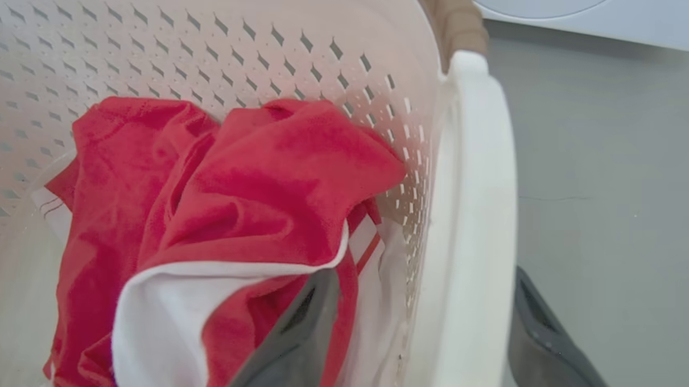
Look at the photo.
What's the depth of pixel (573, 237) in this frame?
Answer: 194 mm
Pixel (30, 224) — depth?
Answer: 257 mm
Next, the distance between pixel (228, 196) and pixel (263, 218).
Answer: 13 mm
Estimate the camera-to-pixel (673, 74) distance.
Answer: 216 mm
